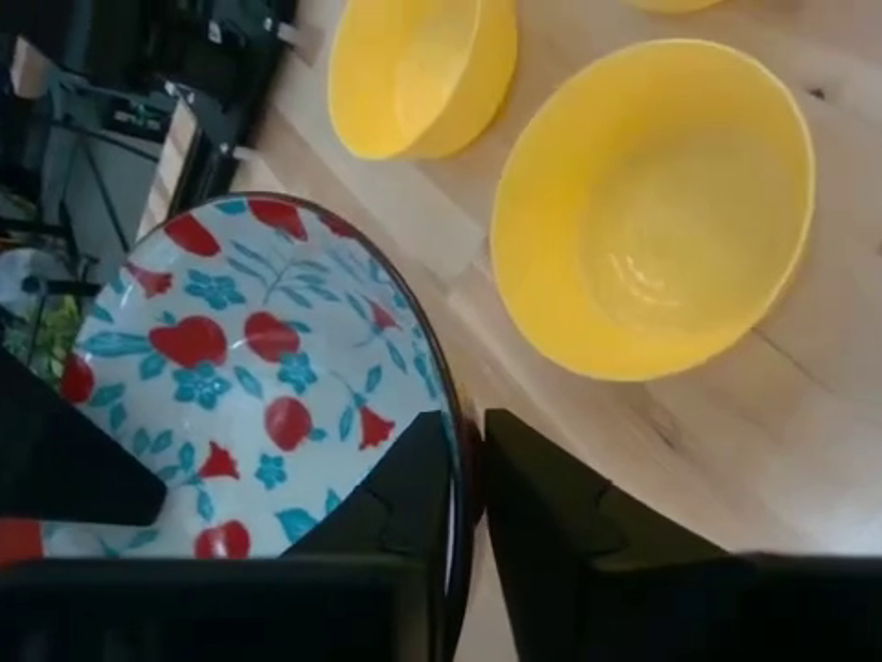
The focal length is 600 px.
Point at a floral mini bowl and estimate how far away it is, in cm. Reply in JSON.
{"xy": [258, 368], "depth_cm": 15.0}
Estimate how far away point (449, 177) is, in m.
0.34
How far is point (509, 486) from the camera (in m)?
0.08
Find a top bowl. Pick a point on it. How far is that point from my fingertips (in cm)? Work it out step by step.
Where the fingertips would meet: at (470, 440), depth ~ 11.0 cm
Top bowl: at (658, 190), depth ~ 24.3 cm
Ahead = object depth - fingertip depth = 24.3 - 11.0 = 13.3 cm
Right of the fingertips ~ 8.9 cm
Down from the fingertips ~ -7.9 cm
Total distance = sqrt(ahead**2 + right**2 + down**2) = sqrt(13.3**2 + 8.9**2 + (-7.9)**2) = 17.8 cm
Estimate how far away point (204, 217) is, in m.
0.13
